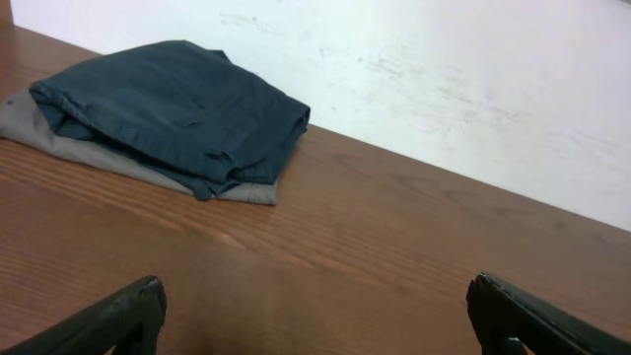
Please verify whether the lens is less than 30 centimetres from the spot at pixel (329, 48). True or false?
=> false
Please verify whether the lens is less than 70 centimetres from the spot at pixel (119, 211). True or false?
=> true
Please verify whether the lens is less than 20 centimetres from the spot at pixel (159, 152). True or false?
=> false
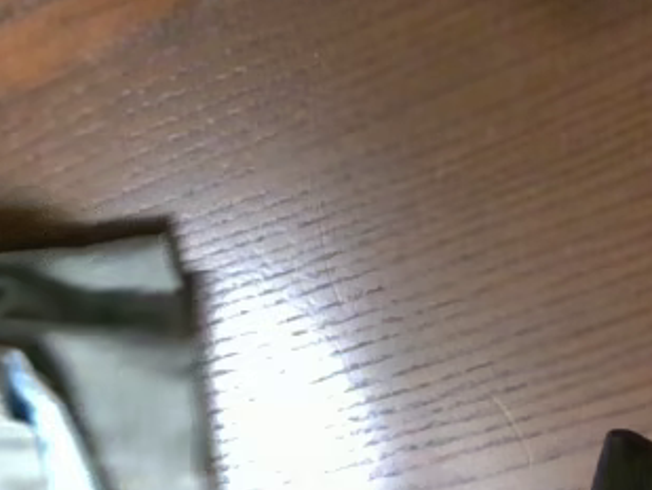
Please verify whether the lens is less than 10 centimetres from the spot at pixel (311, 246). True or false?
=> false
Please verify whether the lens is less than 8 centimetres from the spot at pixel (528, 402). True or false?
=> false
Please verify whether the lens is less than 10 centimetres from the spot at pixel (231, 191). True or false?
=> false
